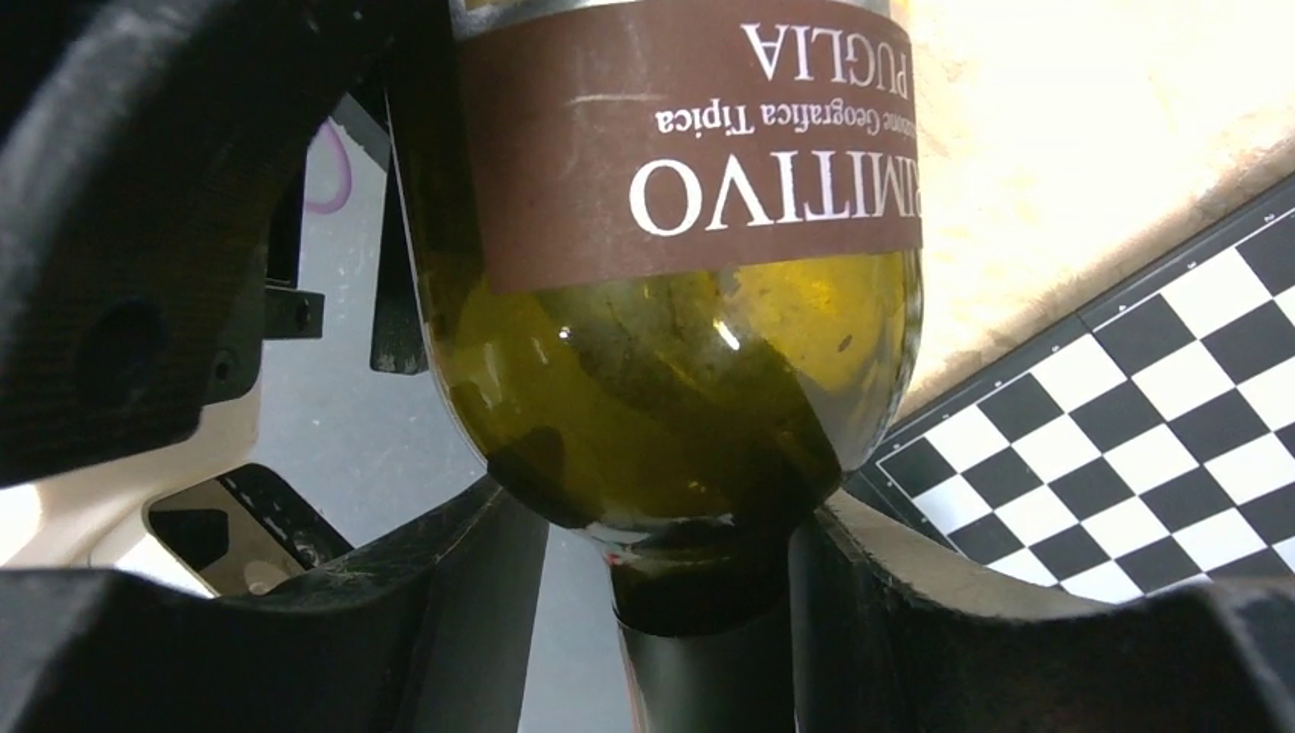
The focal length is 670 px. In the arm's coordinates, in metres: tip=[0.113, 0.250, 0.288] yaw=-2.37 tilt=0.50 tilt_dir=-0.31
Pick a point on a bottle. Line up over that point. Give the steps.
Bottle: pixel (658, 145)
Spot straight below the gripper: (651, 492)
Offset right in the image ≈ 0.012 m
Offset up in the image ≈ 0.075 m
Image right, in the arm's axes = (cos(yaw), sin(yaw)) = (cos(-2.37), sin(-2.37)) = (-0.717, -0.697)
Image up, in the arm's axes = (-sin(yaw), cos(yaw)) = (0.697, -0.717)
Move = offset right × image right + offset up × image up = 0.012 × (-0.717, -0.697) + 0.075 × (0.697, -0.717) = (0.044, -0.062) m
Target = tip + move = (0.113, 0.250) + (0.044, -0.062) = (0.157, 0.188) m
Distance to move = √(0.044² + (-0.062)²) = 0.076 m
Lined up before moving (within 0.02 m)? 0.076 ≥ 0.02, so no
